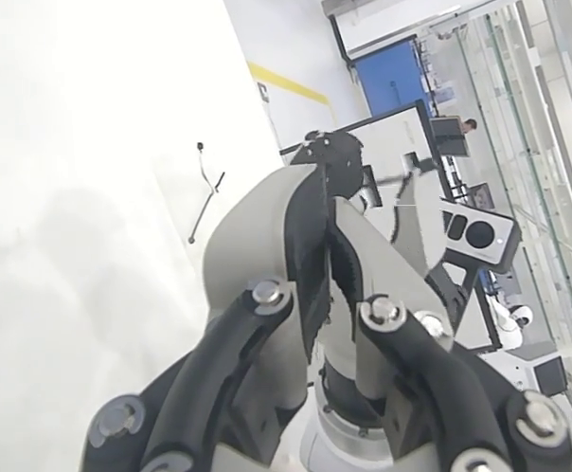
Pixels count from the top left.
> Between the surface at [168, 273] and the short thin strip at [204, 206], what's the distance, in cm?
They're about 8.6 cm apart.
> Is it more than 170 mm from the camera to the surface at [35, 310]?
Yes
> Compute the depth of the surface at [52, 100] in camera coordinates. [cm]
Approximately 27.2 cm.
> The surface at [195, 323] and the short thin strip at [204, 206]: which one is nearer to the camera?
The surface at [195, 323] is the nearer one.
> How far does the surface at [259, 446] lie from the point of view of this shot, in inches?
Somewhere near 3.5 in.
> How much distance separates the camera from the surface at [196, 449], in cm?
Estimated at 6.9 cm.
